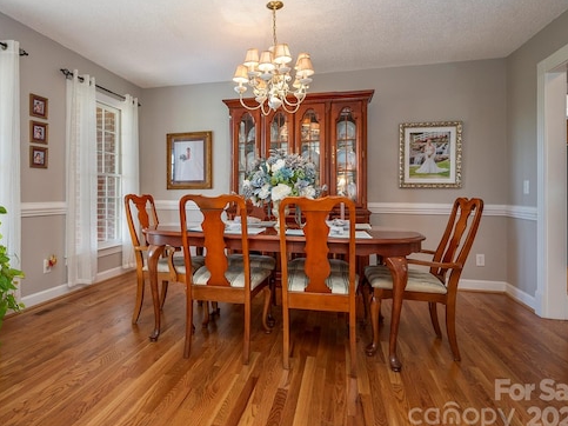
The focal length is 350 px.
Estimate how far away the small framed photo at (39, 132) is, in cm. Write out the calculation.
Endpoints: (38, 121), (39, 144)
Real size ≈ 20.8 cm
Apparent size = √((39 - 38)² + (144 - 121)²) = 23 px
Distance from the camera = focal length × real size / apparent size = 350 × 20.8 / 23 = 316.5 cm
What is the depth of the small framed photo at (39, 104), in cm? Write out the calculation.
Endpoints: (38, 95), (38, 118)
Real size ≈ 21.2 cm
Apparent size = 118 - 95 = 23 px
Distance from the camera = focal length × real size / apparent size = 350 × 21.2 / 23 = 322.6 cm
